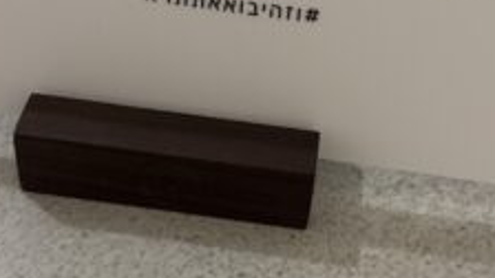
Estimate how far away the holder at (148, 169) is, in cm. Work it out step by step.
Edge pixels: (13, 140), (315, 180)
True span ≈ 5.9 cm
Span in pixels = sqrt((315 - 13)^2 + (180 - 140)^2) = 305 px
Focal length ≈ 830 px
Distance = focal length * true span / span in pixels = 830 * 5.9 / 305 = 16.1 cm
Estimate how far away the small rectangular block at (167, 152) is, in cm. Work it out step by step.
Edge pixels: (13, 140), (314, 182)
True span ≈ 5.9 cm
Span in pixels = sqrt((314 - 13)^2 + (182 - 140)^2) = 304 px
Distance = focal length * true span / span in pixels = 830 * 5.9 / 304 = 16.1 cm
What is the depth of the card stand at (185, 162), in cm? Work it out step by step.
Edge pixels: (14, 139), (314, 181)
True span ≈ 5.9 cm
Span in pixels = sqrt((314 - 14)^2 + (181 - 139)^2) = 303 px
Distance = focal length * true span / span in pixels = 830 * 5.9 / 303 = 16.2 cm
